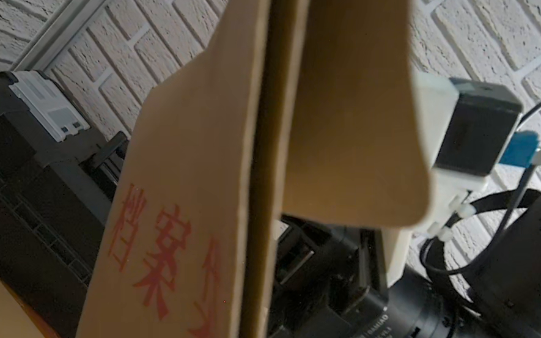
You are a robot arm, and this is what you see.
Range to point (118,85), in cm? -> 72.7 centimetres
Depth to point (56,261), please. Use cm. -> 48.4 centimetres
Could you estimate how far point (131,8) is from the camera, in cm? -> 71.7 centimetres
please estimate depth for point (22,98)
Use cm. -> 48.3 centimetres
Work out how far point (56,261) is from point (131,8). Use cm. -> 42.5 centimetres
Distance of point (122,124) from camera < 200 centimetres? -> yes
